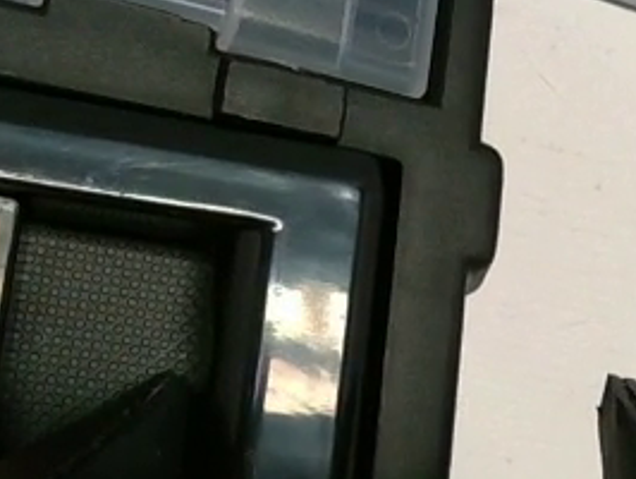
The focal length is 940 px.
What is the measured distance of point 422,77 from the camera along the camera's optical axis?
0.15 metres

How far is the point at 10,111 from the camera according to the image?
0.13 m

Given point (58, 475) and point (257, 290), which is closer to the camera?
point (58, 475)

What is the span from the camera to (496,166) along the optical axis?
6.02 inches

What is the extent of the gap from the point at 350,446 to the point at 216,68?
5.9cm

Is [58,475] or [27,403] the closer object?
[58,475]

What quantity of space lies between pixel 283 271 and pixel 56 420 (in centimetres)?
3.8

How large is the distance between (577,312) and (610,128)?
8.5 cm

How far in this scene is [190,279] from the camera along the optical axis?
0.14 m

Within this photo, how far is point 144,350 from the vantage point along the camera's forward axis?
0.463 feet

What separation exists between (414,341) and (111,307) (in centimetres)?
4.5

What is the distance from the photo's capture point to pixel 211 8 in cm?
14.3

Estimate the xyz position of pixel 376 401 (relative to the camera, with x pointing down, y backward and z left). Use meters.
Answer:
(0.025, -0.141, -0.009)

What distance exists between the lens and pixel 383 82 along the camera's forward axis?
0.486 ft

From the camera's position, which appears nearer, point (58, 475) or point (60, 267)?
point (58, 475)

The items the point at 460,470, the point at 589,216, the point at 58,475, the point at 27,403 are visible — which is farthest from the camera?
the point at 589,216

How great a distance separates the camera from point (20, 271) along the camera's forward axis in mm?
138

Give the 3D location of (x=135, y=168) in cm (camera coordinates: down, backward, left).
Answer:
(-1.0, -13.6, 2.5)

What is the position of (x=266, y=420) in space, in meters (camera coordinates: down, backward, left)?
(0.026, -0.135, 0.007)

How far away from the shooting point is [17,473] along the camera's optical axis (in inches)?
4.16

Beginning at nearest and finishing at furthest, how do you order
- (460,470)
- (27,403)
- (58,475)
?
(58,475) < (27,403) < (460,470)

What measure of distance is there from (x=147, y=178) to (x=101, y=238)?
0.040 feet

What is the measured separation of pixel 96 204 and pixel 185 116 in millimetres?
18
